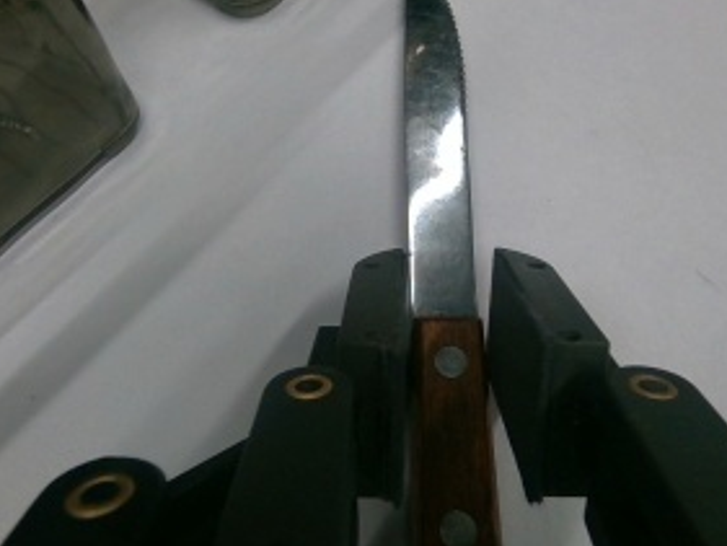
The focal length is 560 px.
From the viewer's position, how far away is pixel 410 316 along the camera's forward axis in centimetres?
9.1

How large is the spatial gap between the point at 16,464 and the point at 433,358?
7.7 cm

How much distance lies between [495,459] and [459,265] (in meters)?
0.032

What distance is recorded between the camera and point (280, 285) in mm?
116

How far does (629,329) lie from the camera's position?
110 millimetres

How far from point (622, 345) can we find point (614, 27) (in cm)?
8.9

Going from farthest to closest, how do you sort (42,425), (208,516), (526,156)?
(526,156) > (42,425) > (208,516)

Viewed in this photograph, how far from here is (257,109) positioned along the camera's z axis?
135mm

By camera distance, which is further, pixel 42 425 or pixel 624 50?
pixel 624 50

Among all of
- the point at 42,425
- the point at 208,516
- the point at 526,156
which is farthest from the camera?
the point at 526,156

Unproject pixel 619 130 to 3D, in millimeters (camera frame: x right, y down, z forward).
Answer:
(62, -34, 130)

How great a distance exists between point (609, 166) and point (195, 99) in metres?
0.100

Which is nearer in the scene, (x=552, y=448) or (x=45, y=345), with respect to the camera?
(x=552, y=448)

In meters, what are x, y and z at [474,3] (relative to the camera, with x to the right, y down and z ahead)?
(0.030, -0.073, 0.148)

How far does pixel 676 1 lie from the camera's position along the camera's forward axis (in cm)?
14.8

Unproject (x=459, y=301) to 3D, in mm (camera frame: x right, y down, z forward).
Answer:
(16, 5, 94)

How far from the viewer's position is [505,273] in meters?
0.088

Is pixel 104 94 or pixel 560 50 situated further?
pixel 560 50

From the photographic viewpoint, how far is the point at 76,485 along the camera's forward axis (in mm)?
56

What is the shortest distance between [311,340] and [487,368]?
0.120 ft

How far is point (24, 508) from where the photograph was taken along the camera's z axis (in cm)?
10.1

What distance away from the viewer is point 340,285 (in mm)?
116
